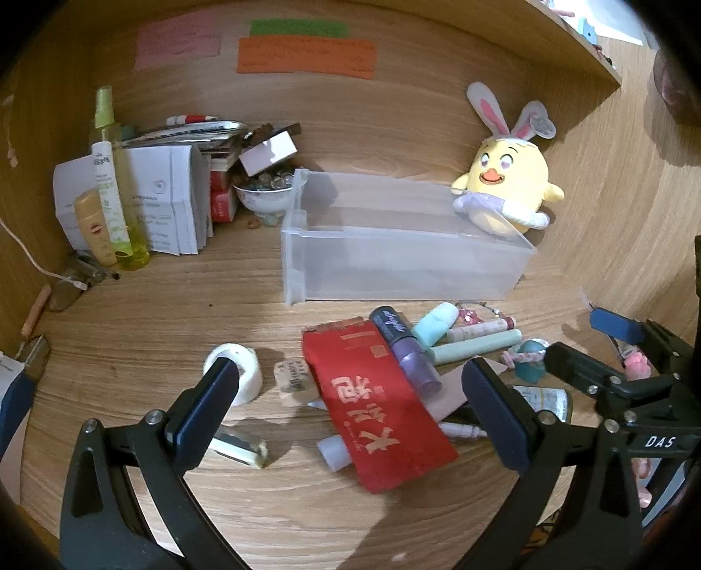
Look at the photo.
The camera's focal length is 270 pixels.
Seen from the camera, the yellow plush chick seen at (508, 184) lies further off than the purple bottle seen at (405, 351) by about 16.3cm.
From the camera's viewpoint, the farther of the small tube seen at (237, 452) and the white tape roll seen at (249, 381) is the white tape roll.
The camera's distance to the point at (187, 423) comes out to 6.3cm.
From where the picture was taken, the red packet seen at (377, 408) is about 14.4cm away.
